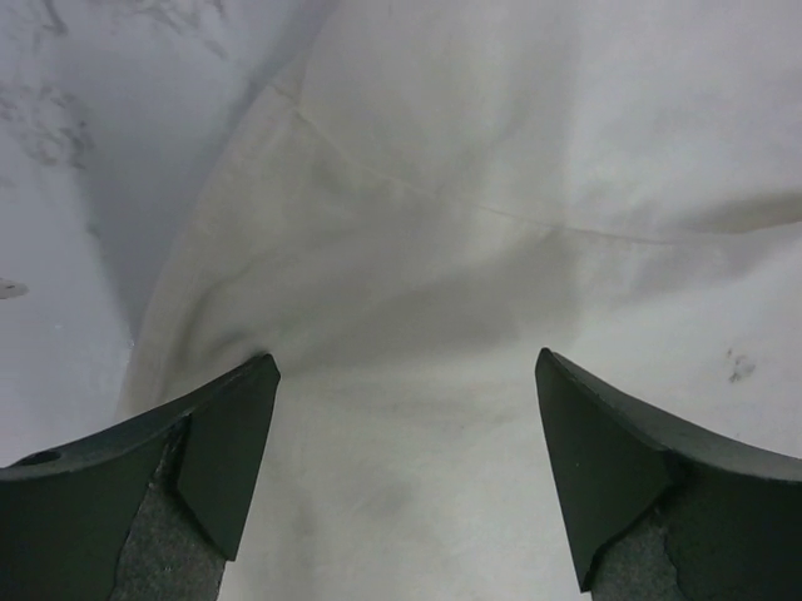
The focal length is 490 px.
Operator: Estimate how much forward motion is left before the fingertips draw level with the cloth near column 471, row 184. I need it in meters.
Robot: 0.050
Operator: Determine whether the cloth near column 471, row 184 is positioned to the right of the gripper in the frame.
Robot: yes
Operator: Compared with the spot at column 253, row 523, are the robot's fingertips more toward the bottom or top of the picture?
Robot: top
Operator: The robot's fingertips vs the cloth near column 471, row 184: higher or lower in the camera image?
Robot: lower
